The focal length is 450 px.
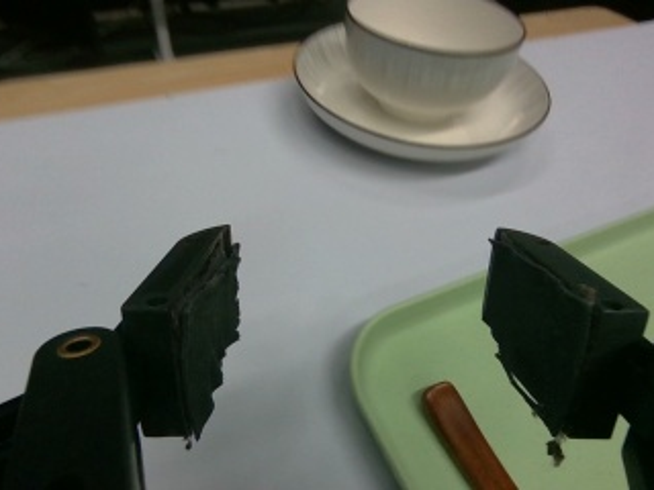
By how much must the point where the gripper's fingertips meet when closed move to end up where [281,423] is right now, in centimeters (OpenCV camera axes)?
(-2.6, 6.3, 6.1)

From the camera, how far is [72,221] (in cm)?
23.8

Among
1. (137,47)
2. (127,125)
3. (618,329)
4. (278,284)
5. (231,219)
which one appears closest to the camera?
(618,329)

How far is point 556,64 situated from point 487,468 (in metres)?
0.397

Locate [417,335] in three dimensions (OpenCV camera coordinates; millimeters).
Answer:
(41, 41, 201)

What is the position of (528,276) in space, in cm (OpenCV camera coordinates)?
(3.9, 0.6, 8.7)

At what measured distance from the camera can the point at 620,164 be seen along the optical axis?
0.317m

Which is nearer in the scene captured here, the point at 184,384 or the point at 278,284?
the point at 184,384

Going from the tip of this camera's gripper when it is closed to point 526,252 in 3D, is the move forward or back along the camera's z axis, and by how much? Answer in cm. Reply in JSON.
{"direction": "back", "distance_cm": 2.4}

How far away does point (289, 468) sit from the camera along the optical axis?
16.4cm

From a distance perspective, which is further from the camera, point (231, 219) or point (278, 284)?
point (231, 219)

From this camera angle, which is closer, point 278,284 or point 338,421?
point 338,421

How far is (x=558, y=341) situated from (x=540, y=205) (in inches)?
8.91

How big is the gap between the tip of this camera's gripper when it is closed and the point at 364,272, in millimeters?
117

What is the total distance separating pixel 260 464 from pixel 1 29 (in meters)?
2.139

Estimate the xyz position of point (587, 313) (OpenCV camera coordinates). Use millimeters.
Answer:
(42, 11, 71)

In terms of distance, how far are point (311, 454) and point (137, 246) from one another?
0.137 meters

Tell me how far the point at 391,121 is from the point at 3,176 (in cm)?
24.7

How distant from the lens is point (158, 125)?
30.4cm

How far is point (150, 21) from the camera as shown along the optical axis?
1.870 meters

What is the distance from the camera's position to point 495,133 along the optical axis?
30.9 cm

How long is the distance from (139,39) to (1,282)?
6.133 ft

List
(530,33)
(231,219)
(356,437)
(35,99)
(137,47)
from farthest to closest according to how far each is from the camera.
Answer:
(137,47)
(530,33)
(35,99)
(231,219)
(356,437)

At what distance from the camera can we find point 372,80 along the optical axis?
0.930 feet

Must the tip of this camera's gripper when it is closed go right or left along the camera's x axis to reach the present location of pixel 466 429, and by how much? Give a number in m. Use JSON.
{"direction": "right", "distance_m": 0.046}

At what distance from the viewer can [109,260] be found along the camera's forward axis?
0.222 m

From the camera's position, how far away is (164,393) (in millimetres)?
72
